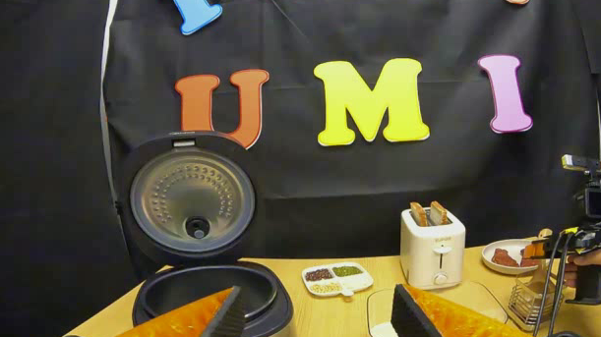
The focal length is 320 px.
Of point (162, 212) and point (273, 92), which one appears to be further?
point (273, 92)

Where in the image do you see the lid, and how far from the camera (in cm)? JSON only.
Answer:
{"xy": [194, 197], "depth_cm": 45.9}

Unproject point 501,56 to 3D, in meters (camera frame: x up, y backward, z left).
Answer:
(0.396, -0.777, -0.621)

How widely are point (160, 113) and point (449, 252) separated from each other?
93.4 cm

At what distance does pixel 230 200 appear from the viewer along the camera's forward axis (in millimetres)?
468

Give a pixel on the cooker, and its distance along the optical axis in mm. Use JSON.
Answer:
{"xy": [269, 334], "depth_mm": 307}

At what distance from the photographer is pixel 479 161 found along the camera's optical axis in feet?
2.664

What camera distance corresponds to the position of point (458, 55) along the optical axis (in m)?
0.815

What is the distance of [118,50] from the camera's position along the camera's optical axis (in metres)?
0.929

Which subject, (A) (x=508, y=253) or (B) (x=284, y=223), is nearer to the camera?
(A) (x=508, y=253)

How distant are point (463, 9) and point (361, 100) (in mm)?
505

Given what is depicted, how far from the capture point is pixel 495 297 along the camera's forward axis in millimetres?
470

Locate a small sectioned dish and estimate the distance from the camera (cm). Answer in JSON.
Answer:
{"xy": [336, 278], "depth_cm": 66.9}

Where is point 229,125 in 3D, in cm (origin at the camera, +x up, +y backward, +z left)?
(14.8, -93.7, 21.8)

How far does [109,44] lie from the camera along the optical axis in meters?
0.925

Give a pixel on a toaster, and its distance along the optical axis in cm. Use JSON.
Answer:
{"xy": [432, 249], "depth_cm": 54.7}

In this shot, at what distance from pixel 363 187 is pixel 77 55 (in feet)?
3.480

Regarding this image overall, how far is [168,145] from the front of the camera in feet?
1.335

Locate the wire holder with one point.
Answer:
(530, 301)

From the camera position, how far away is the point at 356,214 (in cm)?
89.5

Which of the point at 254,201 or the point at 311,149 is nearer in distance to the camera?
the point at 254,201

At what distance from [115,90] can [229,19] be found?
1.605 ft
